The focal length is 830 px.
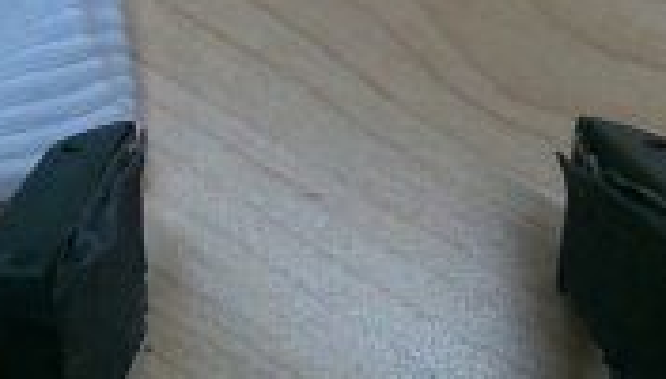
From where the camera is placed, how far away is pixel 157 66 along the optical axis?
0.124m

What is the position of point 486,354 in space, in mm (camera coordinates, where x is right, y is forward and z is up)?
(20, 109, -21)

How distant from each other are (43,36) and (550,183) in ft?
0.246

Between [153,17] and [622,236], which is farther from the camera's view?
[153,17]

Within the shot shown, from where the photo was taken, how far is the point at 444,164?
0.391ft

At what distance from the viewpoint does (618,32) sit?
0.421ft

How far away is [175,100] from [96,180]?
45mm

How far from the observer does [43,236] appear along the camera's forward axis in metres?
0.069

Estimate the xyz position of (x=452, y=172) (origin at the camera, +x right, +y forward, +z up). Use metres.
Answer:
(0.017, 0.119, 0.003)

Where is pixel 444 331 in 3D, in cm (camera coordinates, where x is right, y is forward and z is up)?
(1.4, 11.0, -1.8)

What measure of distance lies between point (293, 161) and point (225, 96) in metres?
0.015

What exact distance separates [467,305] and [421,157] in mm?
22

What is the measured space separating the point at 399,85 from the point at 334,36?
0.013m

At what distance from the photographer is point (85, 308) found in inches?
2.79

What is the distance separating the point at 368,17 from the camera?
12.9 centimetres

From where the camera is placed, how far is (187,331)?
0.109m

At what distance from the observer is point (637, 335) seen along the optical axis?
81mm

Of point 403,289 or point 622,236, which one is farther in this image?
point 403,289

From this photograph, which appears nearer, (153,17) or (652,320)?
(652,320)

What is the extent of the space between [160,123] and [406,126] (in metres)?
0.036

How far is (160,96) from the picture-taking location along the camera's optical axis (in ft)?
0.402
